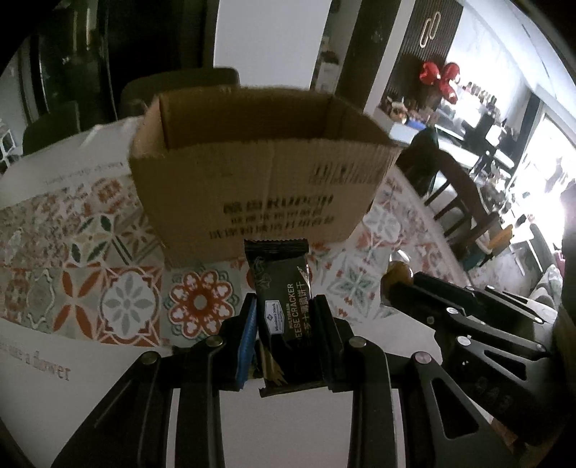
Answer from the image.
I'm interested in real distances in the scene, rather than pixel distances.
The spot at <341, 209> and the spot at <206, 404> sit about 21 centimeters from each other.
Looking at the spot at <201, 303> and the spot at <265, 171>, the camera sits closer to the spot at <265, 171>.
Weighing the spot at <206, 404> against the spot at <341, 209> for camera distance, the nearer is the spot at <206, 404>.
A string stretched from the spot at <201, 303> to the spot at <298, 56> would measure 136 centimeters.
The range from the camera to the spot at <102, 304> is 19 centimeters.
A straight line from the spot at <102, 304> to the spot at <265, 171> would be 24 centimeters long.
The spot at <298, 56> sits 93 centimeters from the camera.
